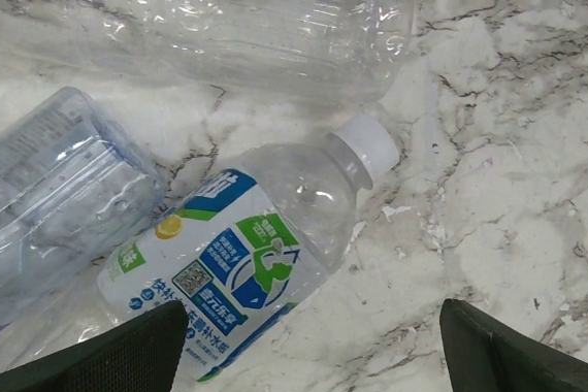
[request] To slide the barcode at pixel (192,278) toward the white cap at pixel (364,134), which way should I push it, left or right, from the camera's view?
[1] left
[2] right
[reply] 2
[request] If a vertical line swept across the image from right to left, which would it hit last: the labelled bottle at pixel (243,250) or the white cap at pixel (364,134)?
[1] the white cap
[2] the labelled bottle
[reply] 2
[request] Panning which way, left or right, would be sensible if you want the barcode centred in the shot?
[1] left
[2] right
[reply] 1
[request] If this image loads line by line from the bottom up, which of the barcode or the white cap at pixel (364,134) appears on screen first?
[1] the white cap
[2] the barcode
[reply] 2
